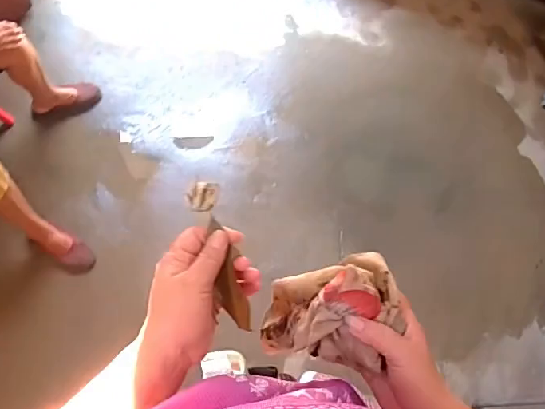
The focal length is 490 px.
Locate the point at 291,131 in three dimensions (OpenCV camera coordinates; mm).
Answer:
(62, -220, 1481)

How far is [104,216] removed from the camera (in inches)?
52.88

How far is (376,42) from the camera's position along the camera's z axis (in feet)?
5.329

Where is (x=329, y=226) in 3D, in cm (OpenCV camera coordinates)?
(16.4, 6.1, 140.3)

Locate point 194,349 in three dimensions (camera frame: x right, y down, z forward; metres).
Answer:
(-0.062, 0.117, 0.383)

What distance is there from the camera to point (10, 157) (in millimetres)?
1488

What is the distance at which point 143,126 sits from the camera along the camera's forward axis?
1.454m

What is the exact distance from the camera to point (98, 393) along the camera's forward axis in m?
0.356

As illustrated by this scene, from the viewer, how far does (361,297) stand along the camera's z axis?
1.326 feet

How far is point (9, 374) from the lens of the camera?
114.9cm

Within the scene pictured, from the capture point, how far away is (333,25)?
1638 mm

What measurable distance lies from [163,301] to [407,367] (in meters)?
0.209

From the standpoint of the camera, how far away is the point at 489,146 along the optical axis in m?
1.527
